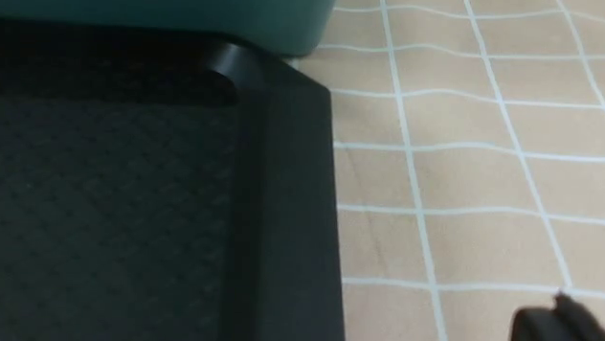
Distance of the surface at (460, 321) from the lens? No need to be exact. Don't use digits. Three hundred sixteen millimetres
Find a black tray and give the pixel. (283, 214)
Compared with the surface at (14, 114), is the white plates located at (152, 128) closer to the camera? No white plates in view
